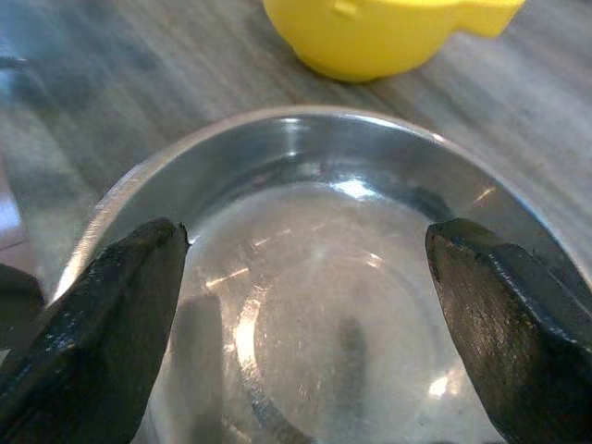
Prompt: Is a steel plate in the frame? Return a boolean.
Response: true

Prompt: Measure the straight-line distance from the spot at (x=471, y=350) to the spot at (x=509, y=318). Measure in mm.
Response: 19mm

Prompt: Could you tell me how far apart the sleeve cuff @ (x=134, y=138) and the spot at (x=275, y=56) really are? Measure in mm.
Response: not in frame

